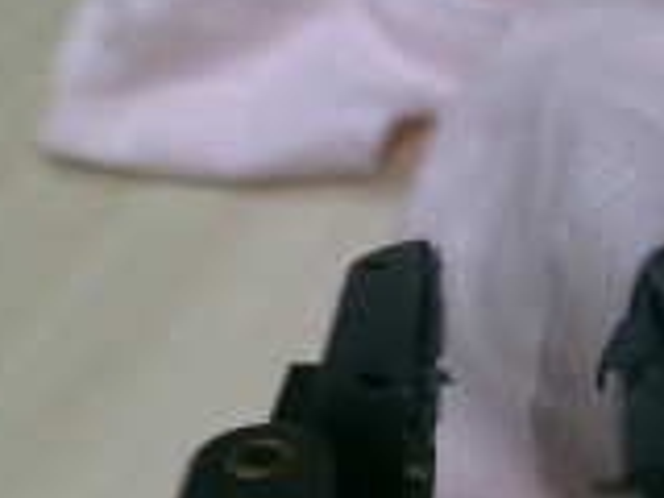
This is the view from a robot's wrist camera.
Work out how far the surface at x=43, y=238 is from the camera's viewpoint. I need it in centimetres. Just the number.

22.3

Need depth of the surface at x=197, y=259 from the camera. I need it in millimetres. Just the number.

203

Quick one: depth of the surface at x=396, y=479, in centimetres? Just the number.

7.4

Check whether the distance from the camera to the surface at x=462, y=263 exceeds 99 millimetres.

Yes.

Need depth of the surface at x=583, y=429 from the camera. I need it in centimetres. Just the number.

10.4

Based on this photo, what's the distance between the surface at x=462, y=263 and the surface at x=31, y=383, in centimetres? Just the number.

11.7

